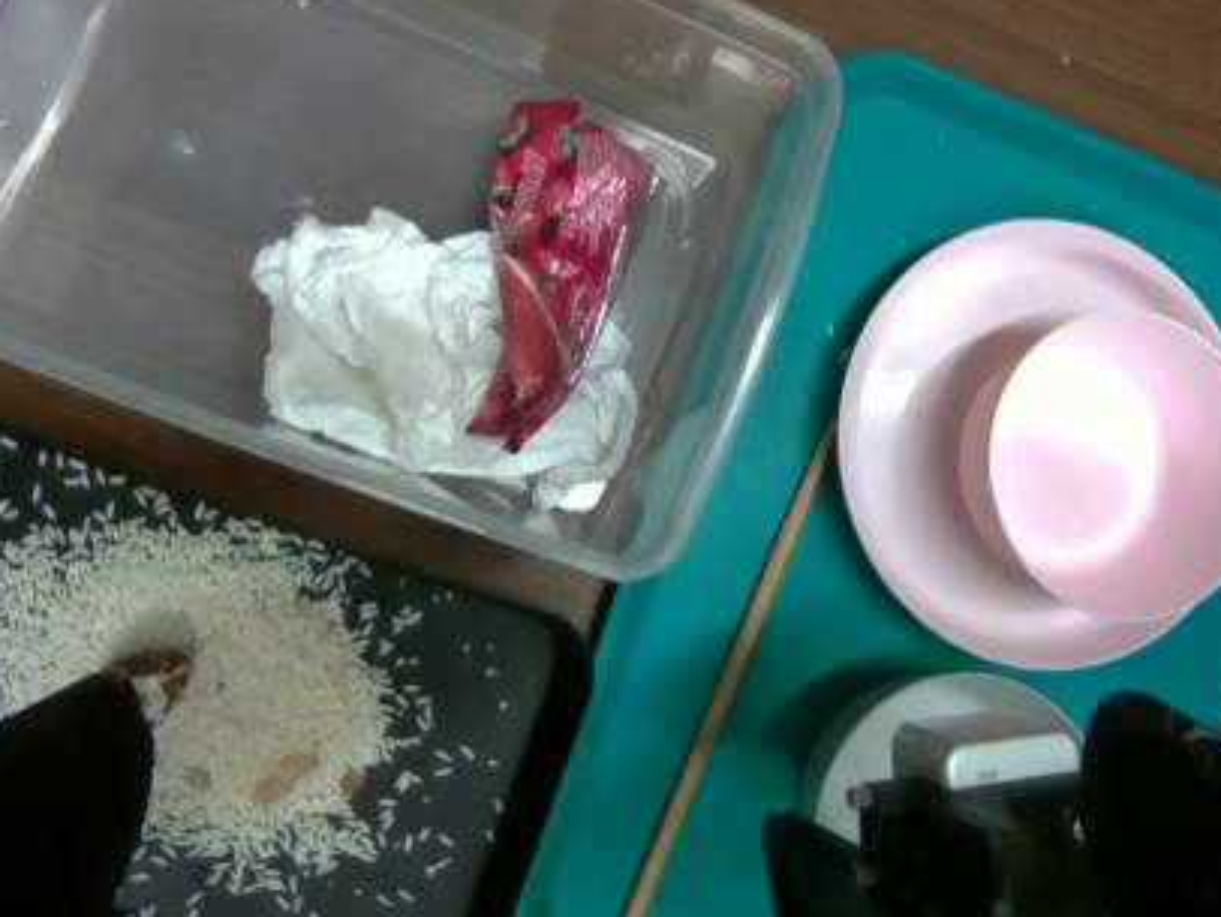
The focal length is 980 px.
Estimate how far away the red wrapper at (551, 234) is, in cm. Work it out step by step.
Real size ≈ 12.1 cm
Endpoints: (483, 434), (589, 123)
Size in pixels = √((589 - 483)² + (434 - 123)²) = 329 px
Depth = focal length × real size / size in pixels = 980 × 12.1 / 329 = 36.0 cm
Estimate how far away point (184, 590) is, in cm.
36.6
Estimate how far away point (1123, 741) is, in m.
0.09
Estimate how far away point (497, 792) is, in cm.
38.1
